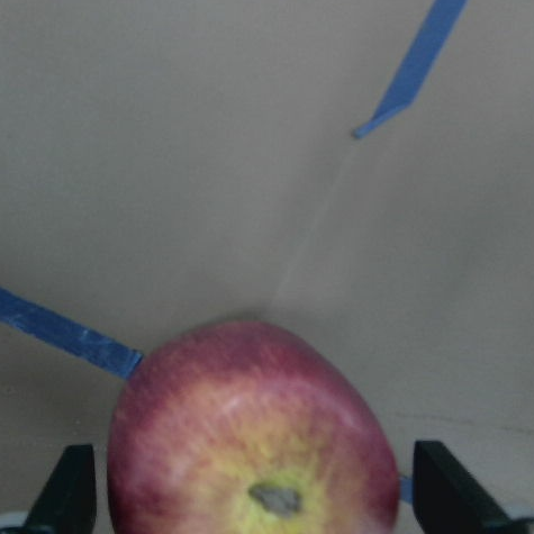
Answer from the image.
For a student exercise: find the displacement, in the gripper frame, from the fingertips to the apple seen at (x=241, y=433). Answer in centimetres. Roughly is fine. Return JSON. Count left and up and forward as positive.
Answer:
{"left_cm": 1, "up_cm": 2, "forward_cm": -4}
